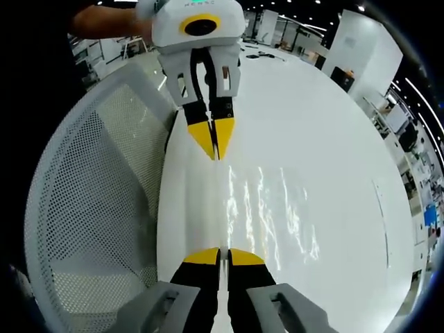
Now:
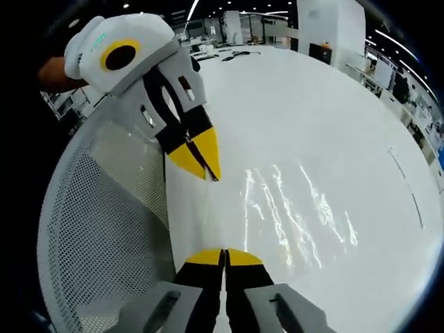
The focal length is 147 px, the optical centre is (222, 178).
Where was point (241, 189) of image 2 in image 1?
[225, 180]
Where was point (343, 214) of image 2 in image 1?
[310, 229]
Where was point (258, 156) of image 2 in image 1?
[249, 156]
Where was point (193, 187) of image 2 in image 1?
[185, 167]
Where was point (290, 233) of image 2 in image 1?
[258, 230]
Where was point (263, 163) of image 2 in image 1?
[252, 163]
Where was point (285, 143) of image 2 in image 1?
[277, 152]
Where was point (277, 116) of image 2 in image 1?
[278, 125]
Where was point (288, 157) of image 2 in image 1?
[276, 165]
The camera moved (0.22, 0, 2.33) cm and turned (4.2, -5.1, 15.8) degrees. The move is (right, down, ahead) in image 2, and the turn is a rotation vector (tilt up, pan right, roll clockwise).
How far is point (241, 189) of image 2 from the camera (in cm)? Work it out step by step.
In image 1: (225, 180)
Lens distortion: small
With the camera's turn undone = (225, 180) rotated by (-4.2, 5.1, -15.8) degrees = (240, 188)
Shift in x = 240 − 241 = -1 px, too small to triangulate
Depth ≈ 20.6 cm
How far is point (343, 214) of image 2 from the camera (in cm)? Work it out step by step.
In image 1: (310, 229)
Lens distortion: too large to triangulate
Depth ≈ 16.1 cm
